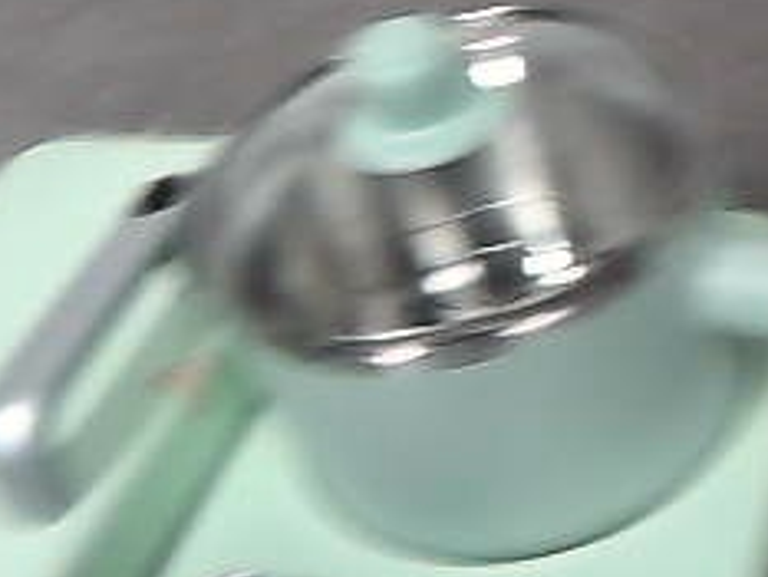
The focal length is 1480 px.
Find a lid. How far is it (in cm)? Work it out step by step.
Location: (472, 173)
Endpoints: (278, 345), (621, 41)
Apparent size = sqrt((621 - 278)^2 + (345 - 41)^2) = 458 px
Physical size ≈ 14.0 cm
Depth = focal length * physical size / apparent size = 1480 * 14.0 / 458 = 45.2 cm
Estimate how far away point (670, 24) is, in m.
0.718
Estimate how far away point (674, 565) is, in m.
0.415
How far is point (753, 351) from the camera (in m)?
0.462
